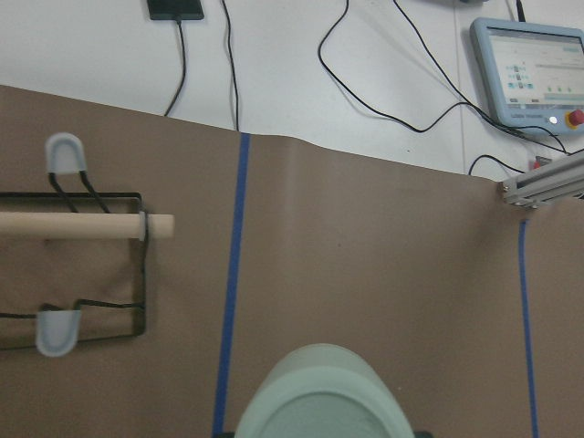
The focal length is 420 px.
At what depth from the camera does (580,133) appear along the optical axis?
0.821 m

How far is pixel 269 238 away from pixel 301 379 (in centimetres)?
30.0

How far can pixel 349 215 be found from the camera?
488mm

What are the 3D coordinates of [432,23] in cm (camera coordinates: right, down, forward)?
(25.2, -35.3, 75.6)

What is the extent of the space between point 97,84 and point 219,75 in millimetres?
156

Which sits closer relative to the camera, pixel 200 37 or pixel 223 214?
pixel 223 214

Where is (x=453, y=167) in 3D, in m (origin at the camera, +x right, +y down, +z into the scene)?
(0.267, -0.088, 0.699)

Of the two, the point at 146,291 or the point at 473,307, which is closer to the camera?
the point at 146,291

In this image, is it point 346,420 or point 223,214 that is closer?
point 346,420

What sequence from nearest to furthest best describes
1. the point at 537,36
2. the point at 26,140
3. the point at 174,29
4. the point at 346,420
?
the point at 346,420, the point at 26,140, the point at 174,29, the point at 537,36

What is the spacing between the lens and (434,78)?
72.8cm

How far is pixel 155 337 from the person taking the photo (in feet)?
1.273

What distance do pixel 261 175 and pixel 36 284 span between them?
9.18 inches

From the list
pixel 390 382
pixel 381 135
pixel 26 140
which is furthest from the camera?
pixel 381 135

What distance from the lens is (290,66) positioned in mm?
627

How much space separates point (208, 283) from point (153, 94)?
27.3 cm

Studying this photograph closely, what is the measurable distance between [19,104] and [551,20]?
3.220 feet

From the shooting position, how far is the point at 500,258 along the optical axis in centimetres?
55.6

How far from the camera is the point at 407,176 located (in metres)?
0.529

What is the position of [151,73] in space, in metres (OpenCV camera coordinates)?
(-0.182, -0.190, 0.546)

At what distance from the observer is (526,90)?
0.769 metres

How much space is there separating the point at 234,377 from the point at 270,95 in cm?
38.5

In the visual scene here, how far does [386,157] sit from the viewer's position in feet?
2.148
